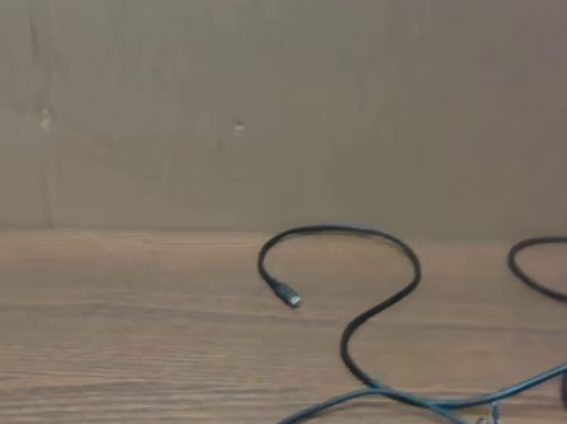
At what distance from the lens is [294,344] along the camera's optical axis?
17.65 inches

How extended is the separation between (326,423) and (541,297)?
26.2cm

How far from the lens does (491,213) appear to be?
65.1 cm

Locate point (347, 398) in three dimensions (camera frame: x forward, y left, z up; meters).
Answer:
(0.394, -0.040, -0.121)

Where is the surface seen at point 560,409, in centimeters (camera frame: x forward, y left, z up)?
(40.3, -17.4, -12.7)

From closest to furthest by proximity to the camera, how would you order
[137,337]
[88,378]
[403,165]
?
1. [88,378]
2. [137,337]
3. [403,165]

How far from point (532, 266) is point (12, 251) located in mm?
495

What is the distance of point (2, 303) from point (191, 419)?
21.1cm

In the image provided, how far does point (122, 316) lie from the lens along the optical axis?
465mm

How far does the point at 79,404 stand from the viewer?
36.4 cm

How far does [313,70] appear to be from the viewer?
23.02 inches

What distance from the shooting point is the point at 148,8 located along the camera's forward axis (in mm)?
552

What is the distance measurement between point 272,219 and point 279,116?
0.348ft

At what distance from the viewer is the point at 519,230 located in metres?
0.660

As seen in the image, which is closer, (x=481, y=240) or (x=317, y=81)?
(x=317, y=81)

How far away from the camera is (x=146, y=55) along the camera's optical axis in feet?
1.856

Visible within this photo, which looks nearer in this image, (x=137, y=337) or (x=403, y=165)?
(x=137, y=337)

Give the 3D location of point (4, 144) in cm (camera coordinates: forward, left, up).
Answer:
(58.2, 28.0, 6.8)

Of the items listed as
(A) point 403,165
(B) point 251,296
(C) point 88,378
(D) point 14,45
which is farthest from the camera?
(A) point 403,165

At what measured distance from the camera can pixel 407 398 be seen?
398 mm

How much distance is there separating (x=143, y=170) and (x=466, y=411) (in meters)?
0.372

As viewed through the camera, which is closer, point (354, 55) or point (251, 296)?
point (251, 296)

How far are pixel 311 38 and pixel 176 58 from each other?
4.91 inches
